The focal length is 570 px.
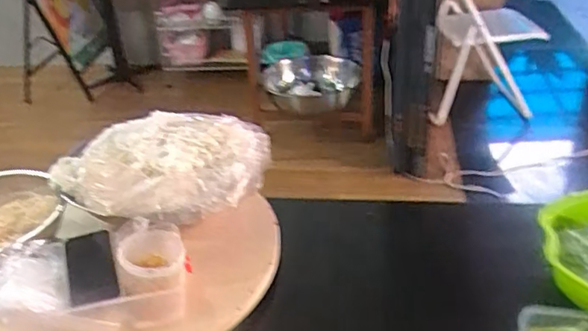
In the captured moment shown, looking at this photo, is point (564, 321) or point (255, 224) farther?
point (255, 224)

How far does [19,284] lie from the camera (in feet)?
2.400

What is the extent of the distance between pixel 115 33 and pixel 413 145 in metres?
1.401

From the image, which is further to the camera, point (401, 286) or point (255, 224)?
point (401, 286)

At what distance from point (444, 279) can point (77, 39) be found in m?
2.113

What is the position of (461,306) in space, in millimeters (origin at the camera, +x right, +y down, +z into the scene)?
(300, 255, 1052)

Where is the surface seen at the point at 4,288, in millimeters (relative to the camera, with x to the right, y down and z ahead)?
(-381, 162, 721)

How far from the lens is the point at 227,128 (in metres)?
0.966

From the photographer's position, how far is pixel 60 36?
2.523 meters

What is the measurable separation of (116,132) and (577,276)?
727 mm

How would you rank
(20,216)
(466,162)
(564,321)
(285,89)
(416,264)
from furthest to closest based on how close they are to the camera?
(466,162), (285,89), (416,264), (20,216), (564,321)

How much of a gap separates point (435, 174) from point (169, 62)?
126.9cm

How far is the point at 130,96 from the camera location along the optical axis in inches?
107.37

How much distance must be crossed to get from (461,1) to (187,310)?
1.843 meters

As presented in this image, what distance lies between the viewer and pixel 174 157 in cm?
91.8

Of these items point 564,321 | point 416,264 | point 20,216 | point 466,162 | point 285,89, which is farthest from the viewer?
point 466,162

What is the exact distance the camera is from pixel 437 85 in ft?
8.524

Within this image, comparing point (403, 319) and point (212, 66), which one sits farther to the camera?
point (212, 66)

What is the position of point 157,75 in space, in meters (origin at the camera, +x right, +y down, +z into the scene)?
(-0.652, -0.428, 2.678)

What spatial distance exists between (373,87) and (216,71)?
724 millimetres

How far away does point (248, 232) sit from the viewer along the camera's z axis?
0.944 meters

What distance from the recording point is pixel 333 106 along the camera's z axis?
2340 millimetres

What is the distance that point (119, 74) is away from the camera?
2.682 m
